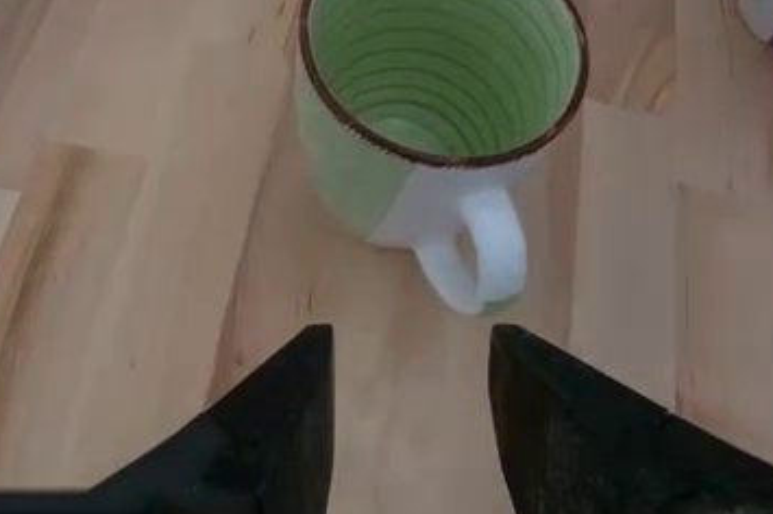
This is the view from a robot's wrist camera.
Could you estimate how far the green mug at x=443, y=66 is from the fingertips of the gripper (centimeters)? No need to be exact. Answer: 18 centimetres.
Looking at this photo, what's the depth of the white handle at x=475, y=297 (centimeters)? No need to be exact. Answer: 22 centimetres.
how far left-right is the white handle at x=475, y=297 relative to the hand
I need it in centimeters. No need to be exact. Answer: Right: 3 centimetres.
